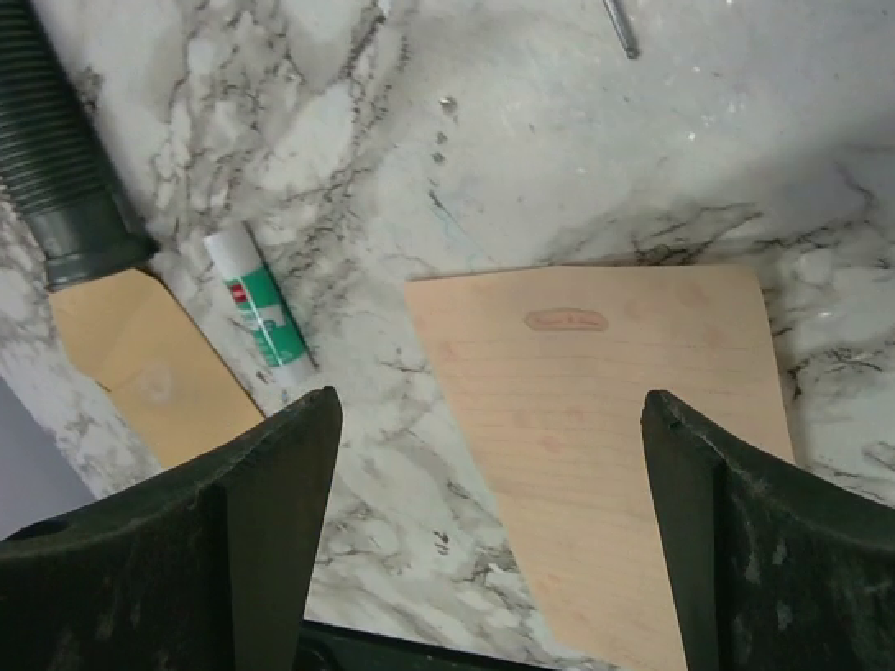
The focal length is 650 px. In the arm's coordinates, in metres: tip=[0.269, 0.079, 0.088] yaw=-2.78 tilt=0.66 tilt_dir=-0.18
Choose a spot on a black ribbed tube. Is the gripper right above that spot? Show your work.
Black ribbed tube: at (46, 159)
Spot straight below the gripper: (628, 274)
Gap right in the image ≈ -0.289 m
Gap up in the image ≈ 0.004 m
Image right, in the arm's axes = (cos(yaw), sin(yaw)) = (cos(-2.78), sin(-2.78)) = (-0.935, -0.354)
Image up, in the arm's axes = (-sin(yaw), cos(yaw)) = (0.354, -0.935)
Move = gap right × image right + gap up × image up = -0.289 × (-0.935, -0.354) + 0.004 × (0.354, -0.935) = (0.272, 0.099) m
Goal = tip + move = (0.269, 0.079) + (0.272, 0.099) = (0.541, 0.178) m
Length of the move = √(0.272² + 0.099²) = 0.289 m
Lined up (within 0.02 m)? 0.289 ≥ 0.02, so no
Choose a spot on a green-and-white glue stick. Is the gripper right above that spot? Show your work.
Green-and-white glue stick: at (243, 273)
Spot straight below the gripper: (628, 274)
Gap right in the image ≈ -0.180 m
Gap up in the image ≈ -0.039 m
Image right, in the arm's axes = (cos(yaw), sin(yaw)) = (cos(-2.78), sin(-2.78)) = (-0.935, -0.354)
Image up, in the arm's axes = (-sin(yaw), cos(yaw)) = (0.354, -0.935)
Move = gap right × image right + gap up × image up = -0.180 × (-0.935, -0.354) + (-0.039) × (0.354, -0.935) = (0.154, 0.100) m
Goal = tip + move = (0.269, 0.079) + (0.154, 0.100) = (0.423, 0.179) m
Length of the move = √(0.154² + 0.100²) = 0.184 m
Lined up (within 0.02 m)? 0.184 ≥ 0.02, so no
